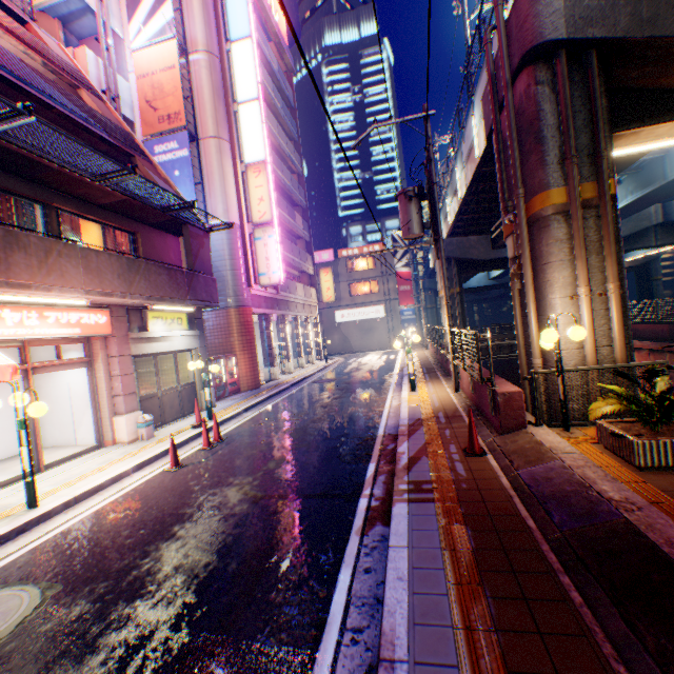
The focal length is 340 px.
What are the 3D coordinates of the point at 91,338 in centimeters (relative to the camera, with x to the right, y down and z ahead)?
(-722, 5, 989)

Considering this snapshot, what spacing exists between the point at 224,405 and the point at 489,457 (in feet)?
36.9

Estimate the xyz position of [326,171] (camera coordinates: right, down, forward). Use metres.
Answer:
(-2.09, -34.58, 70.25)

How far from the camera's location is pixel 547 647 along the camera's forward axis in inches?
102

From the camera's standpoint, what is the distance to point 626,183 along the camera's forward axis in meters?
18.8

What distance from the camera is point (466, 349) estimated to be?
2942cm

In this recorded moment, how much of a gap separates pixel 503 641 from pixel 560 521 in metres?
1.85

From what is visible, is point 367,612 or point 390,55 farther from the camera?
point 390,55

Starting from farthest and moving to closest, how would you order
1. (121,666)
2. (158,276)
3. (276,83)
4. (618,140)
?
(276,83) > (158,276) > (618,140) > (121,666)

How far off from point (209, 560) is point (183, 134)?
19230 millimetres

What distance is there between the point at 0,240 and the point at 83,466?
544 cm

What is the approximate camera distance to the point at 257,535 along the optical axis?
4.91m

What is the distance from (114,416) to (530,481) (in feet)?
35.3

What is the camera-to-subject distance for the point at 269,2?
90.4 ft

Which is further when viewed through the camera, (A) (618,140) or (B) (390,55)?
(B) (390,55)

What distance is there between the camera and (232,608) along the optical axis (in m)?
3.62

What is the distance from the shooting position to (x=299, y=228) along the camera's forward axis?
96.1 ft

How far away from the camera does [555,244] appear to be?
7359 millimetres

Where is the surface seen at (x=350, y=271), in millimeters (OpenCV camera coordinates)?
(1663, -8313, 42562)

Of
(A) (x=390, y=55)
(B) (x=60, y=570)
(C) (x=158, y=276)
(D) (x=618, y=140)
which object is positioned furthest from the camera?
(A) (x=390, y=55)

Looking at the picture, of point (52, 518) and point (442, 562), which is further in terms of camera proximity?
point (52, 518)

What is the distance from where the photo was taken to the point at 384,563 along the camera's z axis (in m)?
3.99

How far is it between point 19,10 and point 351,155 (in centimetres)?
6171
